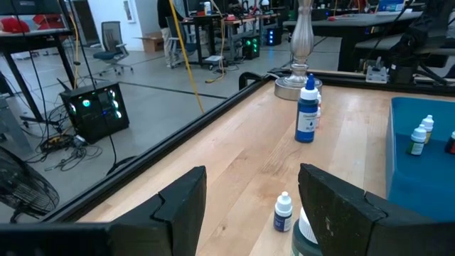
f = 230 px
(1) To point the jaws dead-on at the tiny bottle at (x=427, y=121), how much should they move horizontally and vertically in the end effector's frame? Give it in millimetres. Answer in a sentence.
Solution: Aligning the claw with the tiny bottle at (x=427, y=121) in the end effector's frame takes 304 mm right and 56 mm down.
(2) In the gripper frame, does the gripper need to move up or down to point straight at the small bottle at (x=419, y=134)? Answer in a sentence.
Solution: In the tool frame, pointing straight at the small bottle at (x=419, y=134) requires the gripper to move down.
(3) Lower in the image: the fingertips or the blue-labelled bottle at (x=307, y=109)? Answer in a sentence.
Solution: The fingertips are lower in the image.
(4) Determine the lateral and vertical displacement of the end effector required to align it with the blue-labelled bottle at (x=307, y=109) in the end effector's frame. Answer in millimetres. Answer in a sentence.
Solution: The gripper should go 119 mm right and 42 mm down.
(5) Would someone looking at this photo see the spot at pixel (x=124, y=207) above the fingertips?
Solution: No.
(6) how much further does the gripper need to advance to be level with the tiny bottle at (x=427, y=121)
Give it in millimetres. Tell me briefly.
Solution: 249 mm more.
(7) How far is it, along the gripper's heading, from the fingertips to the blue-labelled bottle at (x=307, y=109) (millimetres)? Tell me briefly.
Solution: Estimated 277 mm.
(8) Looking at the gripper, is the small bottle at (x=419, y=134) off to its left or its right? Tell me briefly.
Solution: The small bottle at (x=419, y=134)? right.
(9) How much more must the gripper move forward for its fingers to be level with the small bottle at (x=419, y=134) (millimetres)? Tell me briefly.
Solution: Roughly 229 mm ahead of the tips.
